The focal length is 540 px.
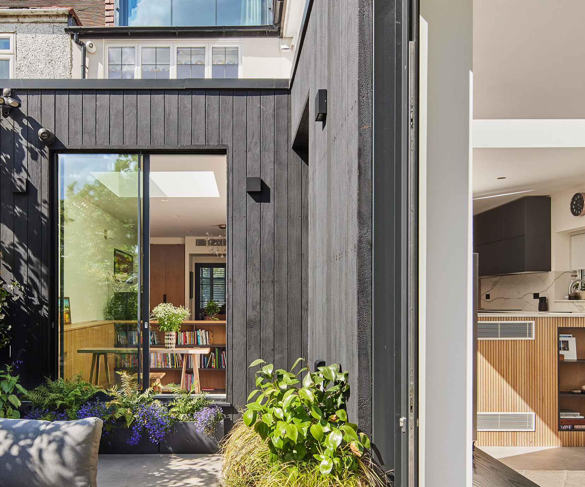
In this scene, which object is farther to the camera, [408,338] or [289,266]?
[289,266]

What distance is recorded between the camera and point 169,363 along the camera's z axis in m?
6.16

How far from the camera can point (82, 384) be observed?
14.4 feet

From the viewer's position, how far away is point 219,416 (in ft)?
14.5

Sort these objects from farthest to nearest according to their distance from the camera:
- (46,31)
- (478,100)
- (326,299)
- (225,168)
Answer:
(46,31), (225,168), (478,100), (326,299)

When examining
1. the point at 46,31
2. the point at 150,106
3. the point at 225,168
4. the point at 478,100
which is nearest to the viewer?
the point at 478,100

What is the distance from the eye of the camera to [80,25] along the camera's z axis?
315 inches

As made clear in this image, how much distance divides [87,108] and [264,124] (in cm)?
156

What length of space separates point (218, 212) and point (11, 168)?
3.95 m

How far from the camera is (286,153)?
4.65 metres

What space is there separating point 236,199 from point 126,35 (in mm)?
4513

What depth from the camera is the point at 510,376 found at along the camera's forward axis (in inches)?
196

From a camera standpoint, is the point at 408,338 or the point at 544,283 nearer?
the point at 408,338

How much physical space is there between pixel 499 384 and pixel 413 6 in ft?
13.6

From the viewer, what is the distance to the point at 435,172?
165 centimetres

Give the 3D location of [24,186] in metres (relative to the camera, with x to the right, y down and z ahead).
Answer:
(-2.32, -0.49, 4.44)

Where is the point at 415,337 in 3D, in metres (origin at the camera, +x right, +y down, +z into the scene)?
(0.35, 0.27, 1.60)

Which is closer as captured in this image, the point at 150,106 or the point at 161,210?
the point at 150,106

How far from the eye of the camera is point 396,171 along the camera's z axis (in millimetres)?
1705

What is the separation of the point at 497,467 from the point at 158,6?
749 cm

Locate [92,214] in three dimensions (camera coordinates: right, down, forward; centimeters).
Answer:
(-177, -25, 462)

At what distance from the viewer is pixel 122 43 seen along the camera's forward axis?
25.3ft

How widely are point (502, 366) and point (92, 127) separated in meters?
4.17
